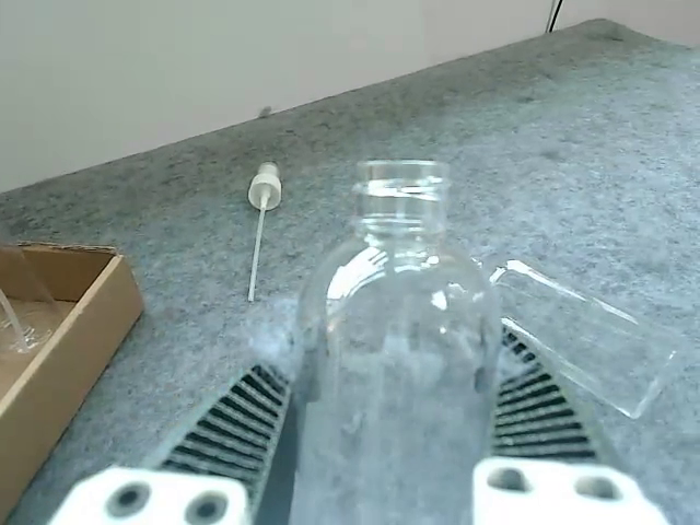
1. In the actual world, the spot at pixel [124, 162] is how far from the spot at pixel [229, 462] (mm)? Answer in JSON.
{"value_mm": 398}
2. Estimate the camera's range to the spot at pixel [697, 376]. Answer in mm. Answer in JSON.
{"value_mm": 236}
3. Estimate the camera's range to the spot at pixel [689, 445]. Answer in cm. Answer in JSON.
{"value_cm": 21.0}
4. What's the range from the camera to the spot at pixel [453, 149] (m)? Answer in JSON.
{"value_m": 0.415}
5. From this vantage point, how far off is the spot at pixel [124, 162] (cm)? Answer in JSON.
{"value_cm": 42.6}
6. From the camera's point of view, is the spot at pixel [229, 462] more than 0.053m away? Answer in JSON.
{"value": true}
